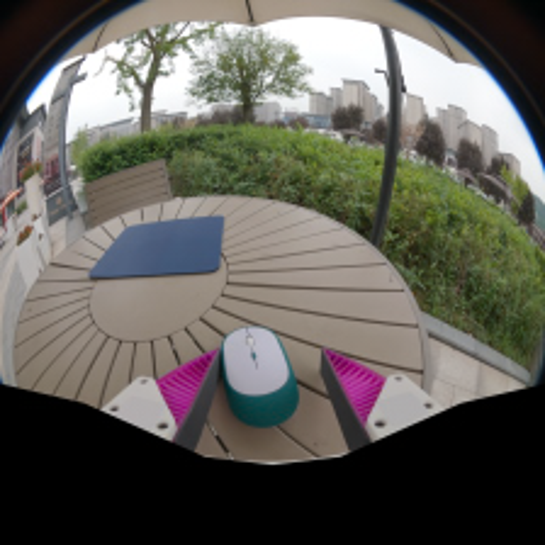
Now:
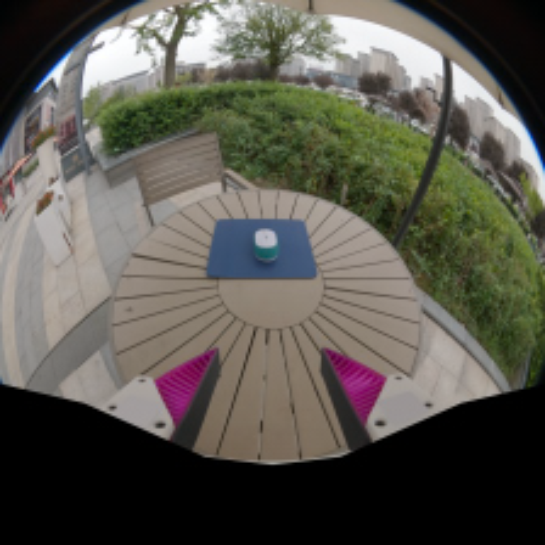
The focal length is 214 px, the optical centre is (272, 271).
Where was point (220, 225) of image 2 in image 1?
[127, 230]
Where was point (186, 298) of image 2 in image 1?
[64, 299]
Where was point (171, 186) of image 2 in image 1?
[119, 214]
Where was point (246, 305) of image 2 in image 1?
[109, 307]
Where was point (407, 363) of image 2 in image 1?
hidden
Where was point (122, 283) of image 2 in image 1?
[35, 286]
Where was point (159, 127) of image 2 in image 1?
hidden
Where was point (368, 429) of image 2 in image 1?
on the gripper
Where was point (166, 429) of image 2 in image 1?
on the gripper
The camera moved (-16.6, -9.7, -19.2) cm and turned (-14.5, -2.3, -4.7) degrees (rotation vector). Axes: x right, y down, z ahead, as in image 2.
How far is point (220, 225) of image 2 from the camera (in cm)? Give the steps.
Same point in image 1: (127, 230)
Lens distortion: too large to triangulate
Depth by eye ~ 57.9 cm
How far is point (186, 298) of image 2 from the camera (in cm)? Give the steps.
Same point in image 1: (64, 299)
Lens distortion: too large to triangulate
Depth by eye ~ 42.9 cm
